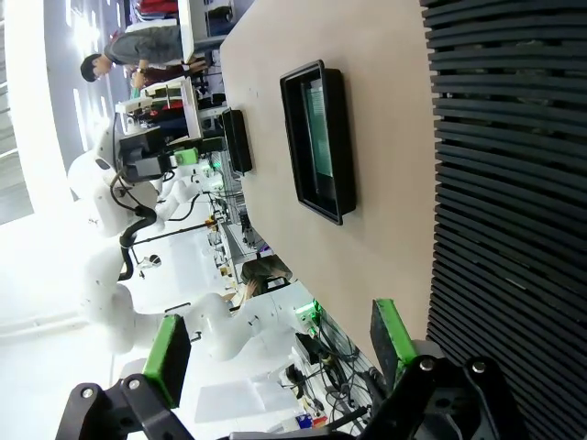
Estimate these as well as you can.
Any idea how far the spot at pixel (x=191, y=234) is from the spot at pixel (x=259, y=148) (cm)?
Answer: 219.6 cm
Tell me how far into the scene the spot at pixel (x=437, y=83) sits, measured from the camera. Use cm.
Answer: 19.7 cm
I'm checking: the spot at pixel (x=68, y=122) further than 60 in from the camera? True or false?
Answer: true
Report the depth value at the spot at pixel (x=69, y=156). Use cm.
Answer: 366.8 cm
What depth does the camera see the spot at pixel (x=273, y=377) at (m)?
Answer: 1.372 m
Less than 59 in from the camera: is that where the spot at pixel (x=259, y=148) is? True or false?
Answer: true
